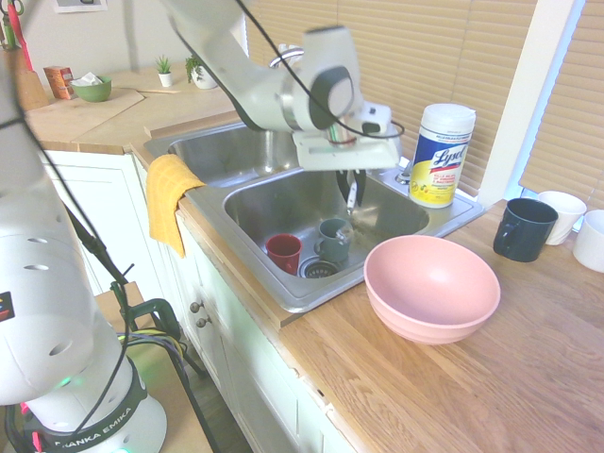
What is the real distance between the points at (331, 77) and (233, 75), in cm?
14.1
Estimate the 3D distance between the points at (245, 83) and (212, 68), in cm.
5.9
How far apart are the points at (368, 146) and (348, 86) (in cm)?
13.6
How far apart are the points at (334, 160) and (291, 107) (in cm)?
20.1
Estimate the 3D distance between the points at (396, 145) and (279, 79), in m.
0.24
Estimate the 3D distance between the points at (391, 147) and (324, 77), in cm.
19.5
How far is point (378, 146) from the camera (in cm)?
65.3
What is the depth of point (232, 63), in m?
0.52
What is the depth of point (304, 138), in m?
0.69
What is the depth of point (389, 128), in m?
0.63
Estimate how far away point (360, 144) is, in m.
0.67
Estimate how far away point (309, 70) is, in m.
0.50
